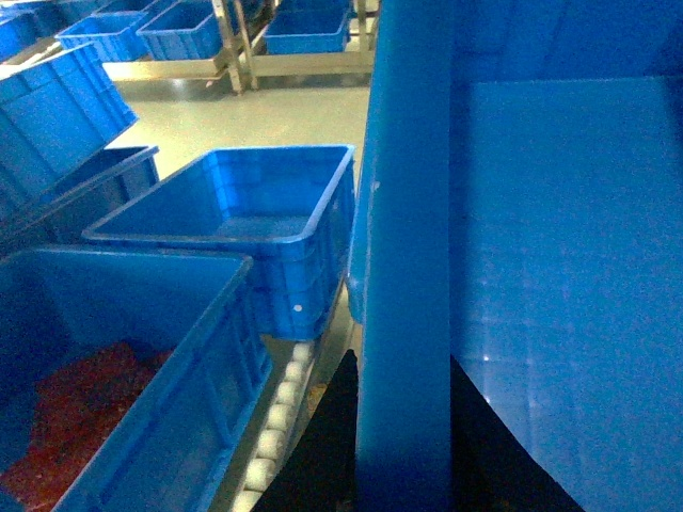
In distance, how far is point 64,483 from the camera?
1.363 feet

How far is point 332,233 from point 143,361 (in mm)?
326

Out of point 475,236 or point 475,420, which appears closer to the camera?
point 475,420

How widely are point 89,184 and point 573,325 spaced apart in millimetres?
835

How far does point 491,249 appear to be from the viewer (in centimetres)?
25.7

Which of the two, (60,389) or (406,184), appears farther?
(60,389)

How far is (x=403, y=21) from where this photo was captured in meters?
0.101

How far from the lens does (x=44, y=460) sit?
17.36 inches

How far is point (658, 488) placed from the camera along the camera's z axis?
0.644 ft

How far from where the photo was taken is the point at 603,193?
0.821 feet

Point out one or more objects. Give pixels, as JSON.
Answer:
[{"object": "empty blue crate", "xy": [240, 230]}]

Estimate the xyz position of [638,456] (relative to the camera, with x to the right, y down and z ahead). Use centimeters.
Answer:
(13.6, 9.1, 20.2)

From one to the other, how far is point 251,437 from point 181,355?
0.633 ft

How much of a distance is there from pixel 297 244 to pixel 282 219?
0.429 meters

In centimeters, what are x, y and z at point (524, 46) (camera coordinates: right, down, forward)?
(10.3, -13.0, 25.5)

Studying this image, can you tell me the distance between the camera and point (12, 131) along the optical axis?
2.220ft

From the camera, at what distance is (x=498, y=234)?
261 mm

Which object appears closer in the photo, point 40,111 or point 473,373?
point 473,373
